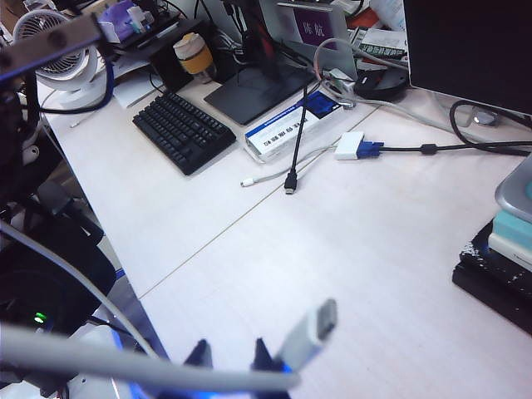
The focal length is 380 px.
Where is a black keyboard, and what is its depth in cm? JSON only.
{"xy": [184, 128], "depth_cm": 87.4}
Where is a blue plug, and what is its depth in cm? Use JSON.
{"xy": [367, 149], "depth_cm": 63.7}
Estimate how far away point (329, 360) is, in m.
0.435
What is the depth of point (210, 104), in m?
0.978
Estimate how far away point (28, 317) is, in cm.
47.8
